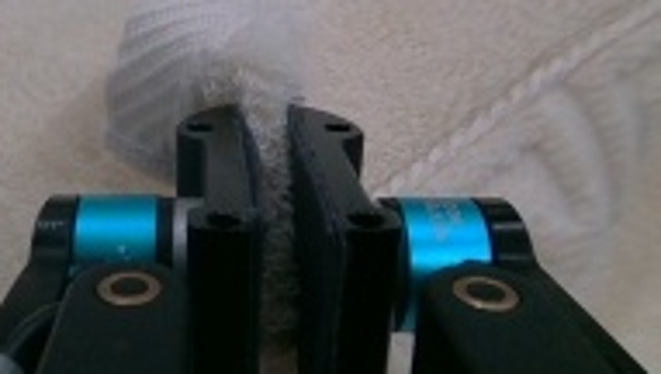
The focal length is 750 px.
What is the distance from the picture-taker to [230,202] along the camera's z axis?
0.268ft

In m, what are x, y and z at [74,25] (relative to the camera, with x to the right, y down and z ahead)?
(-0.055, -0.034, 0.152)

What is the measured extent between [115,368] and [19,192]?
0.08 metres

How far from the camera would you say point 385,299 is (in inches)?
3.22

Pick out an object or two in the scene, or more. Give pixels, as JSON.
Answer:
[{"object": "towel", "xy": [219, 46]}]

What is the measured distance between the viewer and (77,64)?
14.8 cm

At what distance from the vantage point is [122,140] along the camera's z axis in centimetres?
13.3

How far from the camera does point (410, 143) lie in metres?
0.14

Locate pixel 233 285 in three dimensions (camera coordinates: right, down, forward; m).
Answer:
(-0.010, 0.010, 0.079)

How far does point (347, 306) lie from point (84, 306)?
28mm

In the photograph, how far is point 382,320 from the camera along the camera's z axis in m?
0.08

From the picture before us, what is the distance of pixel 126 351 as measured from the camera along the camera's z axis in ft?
0.20

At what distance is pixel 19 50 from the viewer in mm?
146
